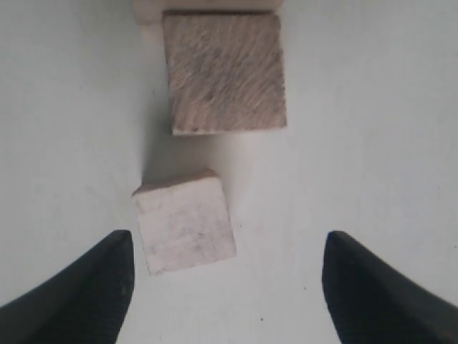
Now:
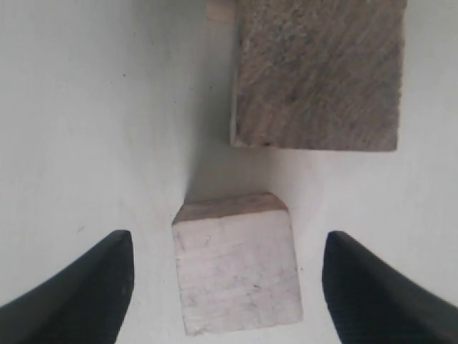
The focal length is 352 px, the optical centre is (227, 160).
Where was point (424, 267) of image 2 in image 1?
[332, 216]
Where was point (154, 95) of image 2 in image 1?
[109, 99]
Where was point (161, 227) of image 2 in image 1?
[124, 207]
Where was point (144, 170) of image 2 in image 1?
[105, 162]
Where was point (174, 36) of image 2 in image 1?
[121, 49]
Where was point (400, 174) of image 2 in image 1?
[308, 147]
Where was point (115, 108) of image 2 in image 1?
[76, 112]
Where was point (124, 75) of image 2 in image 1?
[81, 84]
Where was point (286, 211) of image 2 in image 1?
[219, 178]
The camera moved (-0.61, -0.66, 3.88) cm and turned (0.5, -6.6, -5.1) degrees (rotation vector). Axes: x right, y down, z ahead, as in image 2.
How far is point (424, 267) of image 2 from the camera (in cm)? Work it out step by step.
In image 1: (332, 216)
Lens distortion: small
Without the rotation = (332, 216) rotated by (-0.5, 6.6, 5.1) degrees = (372, 233)
Parallax in x = 372 - 424 = -52 px
Pixels from centre = 372 - 227 = 145 px
Depth = (focal length * move right - pixels from centre * move ahead) / parallax = (352 * (-0.61) - 145 * 3.88) / (-52) = (-214.72 - 562.6) / (-52) = -777.32 / (-52) = 14.9 cm
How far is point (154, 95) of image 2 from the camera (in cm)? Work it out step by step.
In image 1: (109, 99)
Lens distortion: small
Without the rotation = (109, 99) rotated by (-0.5, 6.6, 5.1) degrees = (158, 96)
Parallax in x = 158 - 154 = 4 px, too small to triangulate
Estimated depth ≈ 15.0 cm
